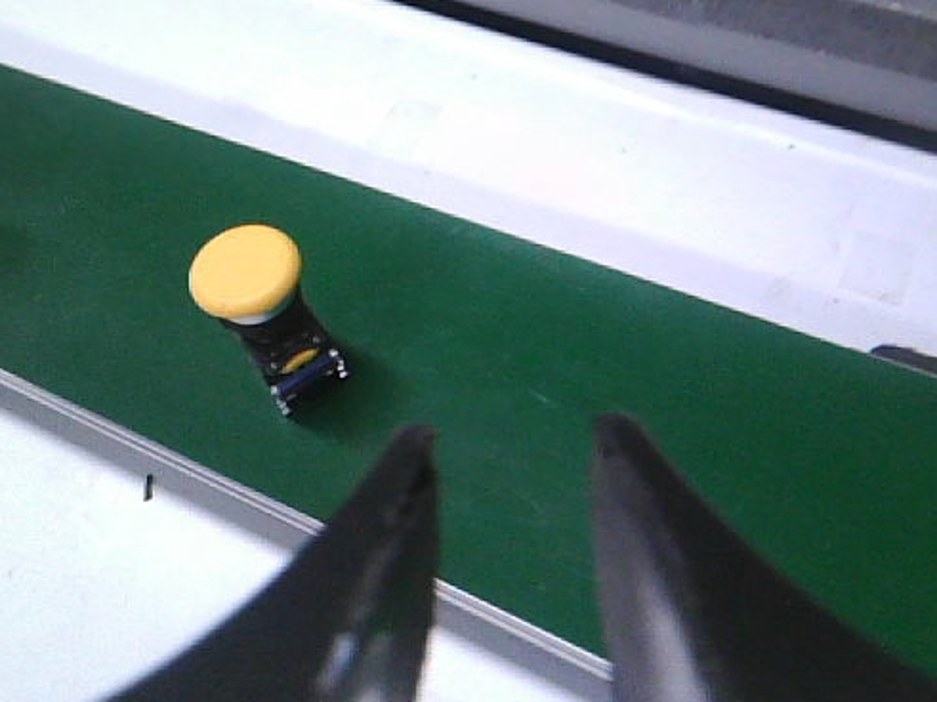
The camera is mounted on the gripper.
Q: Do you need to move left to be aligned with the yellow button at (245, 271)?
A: yes
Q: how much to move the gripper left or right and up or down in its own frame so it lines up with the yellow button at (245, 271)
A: left 9.6 cm; down 5.5 cm
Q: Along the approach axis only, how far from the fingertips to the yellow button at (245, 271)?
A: 20.1 cm
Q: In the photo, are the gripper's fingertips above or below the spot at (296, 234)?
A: below
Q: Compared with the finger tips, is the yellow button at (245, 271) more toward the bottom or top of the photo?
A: top
